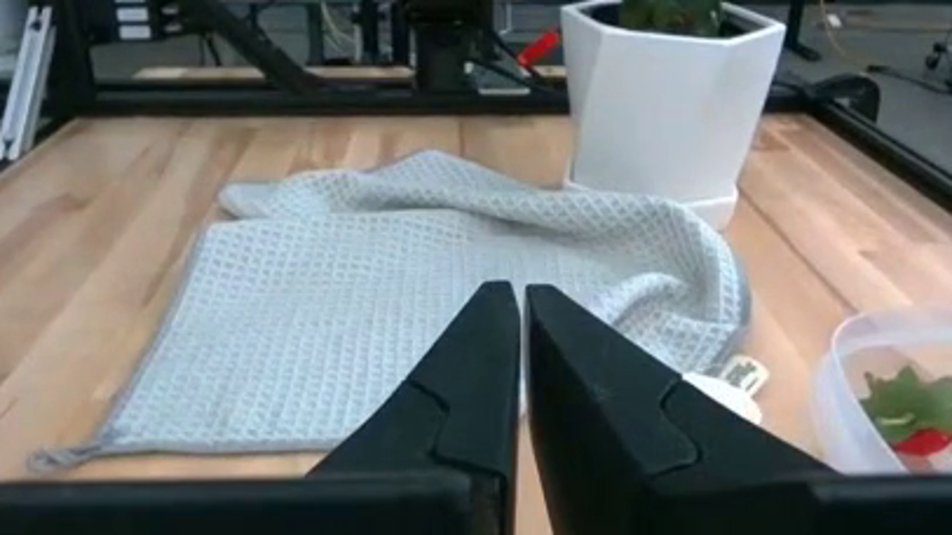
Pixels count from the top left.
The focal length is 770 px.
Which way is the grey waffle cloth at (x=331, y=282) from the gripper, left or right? left
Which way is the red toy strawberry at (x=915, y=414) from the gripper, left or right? right
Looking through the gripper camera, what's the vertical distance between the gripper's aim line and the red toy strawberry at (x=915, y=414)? 14.5 centimeters down
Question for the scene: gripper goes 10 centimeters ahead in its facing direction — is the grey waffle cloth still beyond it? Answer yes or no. yes
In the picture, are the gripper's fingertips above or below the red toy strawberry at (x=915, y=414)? above
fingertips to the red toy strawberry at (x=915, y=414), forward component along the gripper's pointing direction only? 16.6 centimeters
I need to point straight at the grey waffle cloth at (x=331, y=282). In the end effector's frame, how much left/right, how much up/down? 8.8 centimeters left, 15.4 centimeters down
